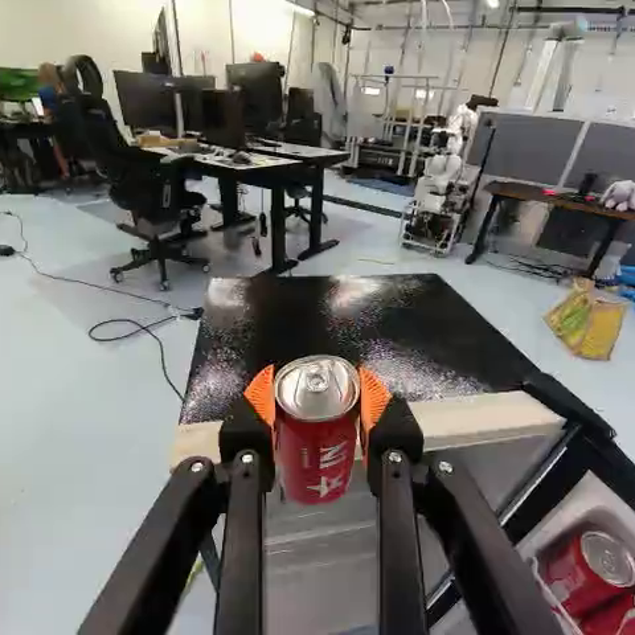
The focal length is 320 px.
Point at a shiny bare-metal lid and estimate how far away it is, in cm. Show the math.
Location: (316, 386)
Endpoints: (275, 388), (359, 388)
Span in the image = 359 − 275 = 84 px
True span ≈ 4.7 cm
Depth = focal length × true span ÷ span in the image = 320 × 4.7 ÷ 84 = 17.9 cm
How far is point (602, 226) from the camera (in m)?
2.64
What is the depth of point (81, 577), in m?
0.83
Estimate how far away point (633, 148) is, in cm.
241.5
